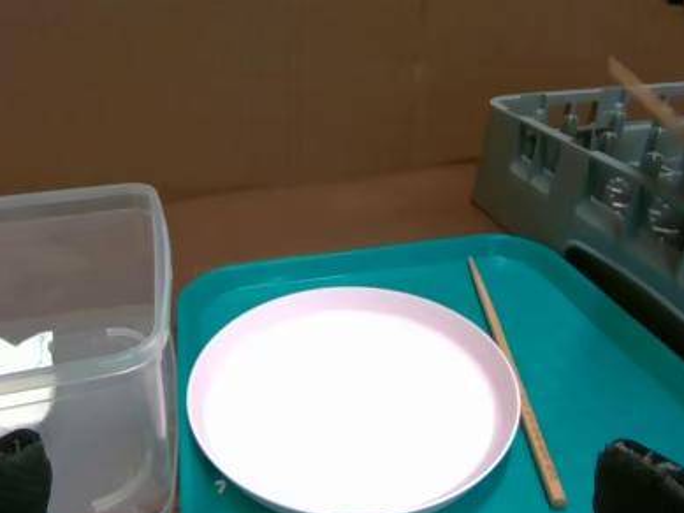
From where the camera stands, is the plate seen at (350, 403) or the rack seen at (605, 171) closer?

the plate

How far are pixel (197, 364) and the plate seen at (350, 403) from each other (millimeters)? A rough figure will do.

approx. 92 mm

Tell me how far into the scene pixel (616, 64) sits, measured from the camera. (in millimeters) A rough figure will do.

approx. 671 mm

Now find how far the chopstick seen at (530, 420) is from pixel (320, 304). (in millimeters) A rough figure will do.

approx. 155 mm

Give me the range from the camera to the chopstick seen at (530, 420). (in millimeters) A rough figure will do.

approx. 326 mm

